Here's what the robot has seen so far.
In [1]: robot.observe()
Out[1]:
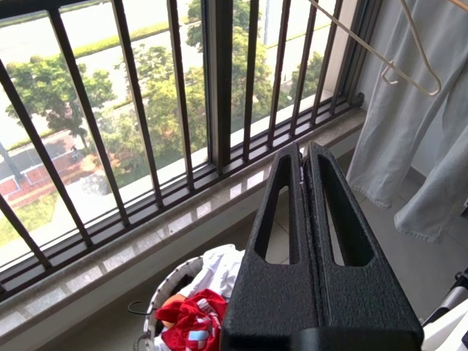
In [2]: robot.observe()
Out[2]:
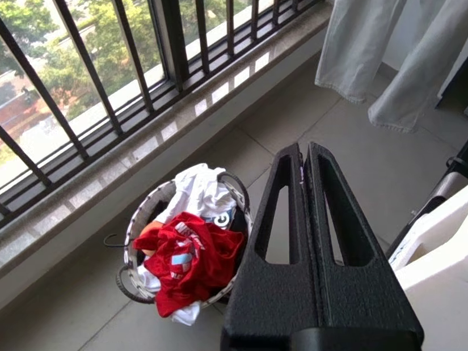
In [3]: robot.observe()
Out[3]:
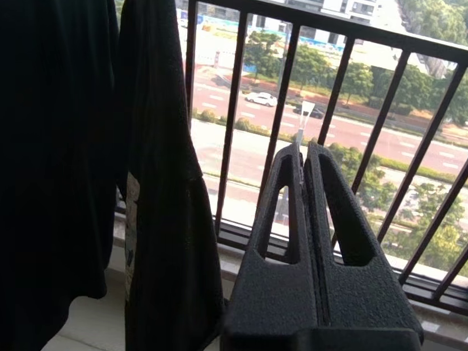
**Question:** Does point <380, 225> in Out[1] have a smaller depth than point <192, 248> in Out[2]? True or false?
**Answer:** False

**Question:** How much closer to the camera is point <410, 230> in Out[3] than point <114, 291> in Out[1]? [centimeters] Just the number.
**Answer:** 27.6

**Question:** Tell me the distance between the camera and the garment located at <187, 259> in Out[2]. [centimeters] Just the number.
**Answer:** 94.8

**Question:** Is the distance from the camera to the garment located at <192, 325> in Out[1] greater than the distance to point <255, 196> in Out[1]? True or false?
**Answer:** False

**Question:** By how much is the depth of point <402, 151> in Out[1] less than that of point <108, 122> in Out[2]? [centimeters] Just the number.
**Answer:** 16.4

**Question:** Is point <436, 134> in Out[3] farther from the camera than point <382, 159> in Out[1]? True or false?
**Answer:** False

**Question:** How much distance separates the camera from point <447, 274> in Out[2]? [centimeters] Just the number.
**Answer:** 24.5

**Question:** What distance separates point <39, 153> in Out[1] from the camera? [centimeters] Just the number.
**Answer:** 96.1

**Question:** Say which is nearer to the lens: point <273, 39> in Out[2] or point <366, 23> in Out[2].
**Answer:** point <366, 23> in Out[2]

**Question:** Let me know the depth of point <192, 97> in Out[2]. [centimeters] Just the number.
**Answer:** 137.7

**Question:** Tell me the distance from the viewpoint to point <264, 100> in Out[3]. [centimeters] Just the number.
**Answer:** 102.4

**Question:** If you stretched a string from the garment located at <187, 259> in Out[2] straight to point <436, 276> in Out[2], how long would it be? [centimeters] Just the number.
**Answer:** 75.7

